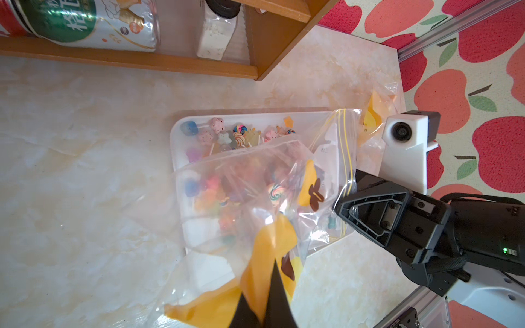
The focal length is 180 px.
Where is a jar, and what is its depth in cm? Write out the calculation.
Location: (219, 10)
Endpoints: (202, 28), (234, 31)
Size in pixels = sqrt((234 - 202)**2 + (31 - 28)**2) = 32 px
Actual size ~ 4.0 cm
Depth = focal length * actual size / size in pixels = 180 * 4.0 / 32 = 22.5 cm
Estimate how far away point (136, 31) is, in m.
0.210
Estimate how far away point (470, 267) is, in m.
0.194
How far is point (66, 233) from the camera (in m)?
0.219
